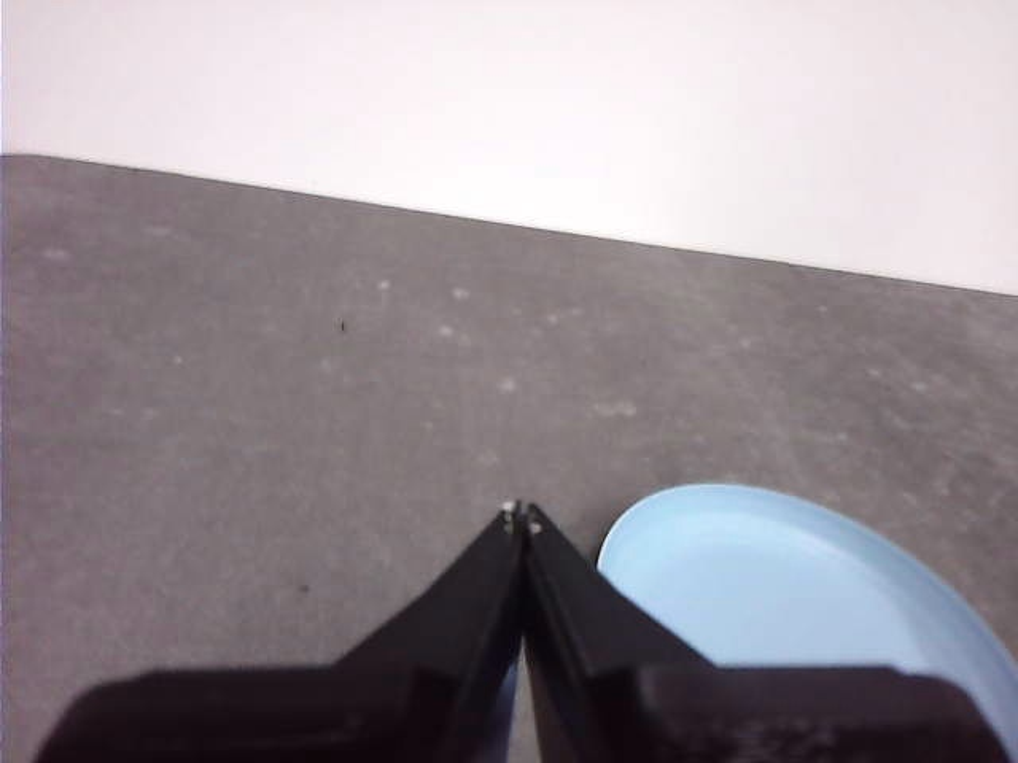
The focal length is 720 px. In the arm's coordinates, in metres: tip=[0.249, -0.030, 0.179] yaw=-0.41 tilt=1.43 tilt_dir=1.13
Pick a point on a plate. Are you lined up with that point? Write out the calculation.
Plate: at (797, 588)
Where the gripper would land, going straight down: below the image
Offset right in the image ≈ 0.180 m
Offset up in the image ≈ 0.178 m
Image right, in the arm's axes = (cos(yaw), sin(yaw)) = (cos(-0.41), sin(-0.41)) = (0.917, -0.399)
Image up, in the arm's axes = (-sin(yaw), cos(yaw)) = (0.399, 0.917)
Move = offset right * image right + offset up * image up = 0.180 * (0.917, -0.399) + 0.178 * (0.399, 0.917) = (0.236, 0.091) m
New position = tip + move = (0.249, -0.030) + (0.236, 0.091) = (0.485, 0.061) m
Length of the move = sqrt(0.236^2 + 0.091^2) = 0.253 m
Lined up (within 0.02 m)? 0.253 >= 0.02, so no
